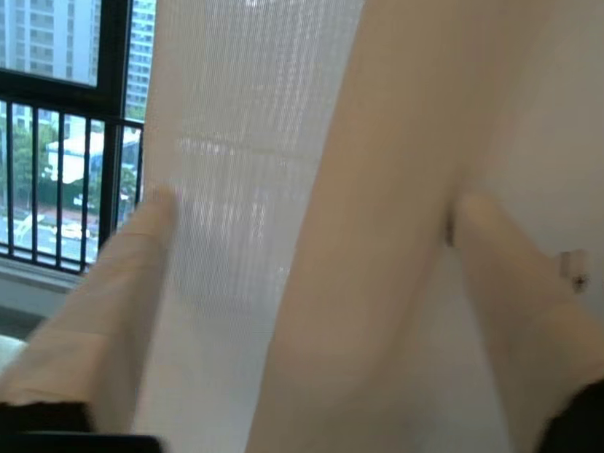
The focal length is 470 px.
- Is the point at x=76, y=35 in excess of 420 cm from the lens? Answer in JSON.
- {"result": false}
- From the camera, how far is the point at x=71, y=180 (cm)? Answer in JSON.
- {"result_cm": 206.6}
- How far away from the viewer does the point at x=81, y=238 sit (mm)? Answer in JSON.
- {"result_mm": 2157}
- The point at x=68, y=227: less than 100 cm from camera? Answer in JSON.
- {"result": false}
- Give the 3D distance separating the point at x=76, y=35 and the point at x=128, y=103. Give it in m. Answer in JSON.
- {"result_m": 0.340}
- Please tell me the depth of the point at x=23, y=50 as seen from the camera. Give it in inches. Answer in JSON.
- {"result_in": 75.7}
